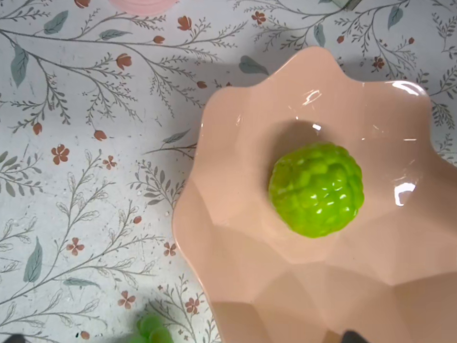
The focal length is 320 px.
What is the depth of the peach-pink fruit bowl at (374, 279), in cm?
26.9
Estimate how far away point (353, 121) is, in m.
0.295
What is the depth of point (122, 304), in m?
0.279
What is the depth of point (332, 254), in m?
0.301
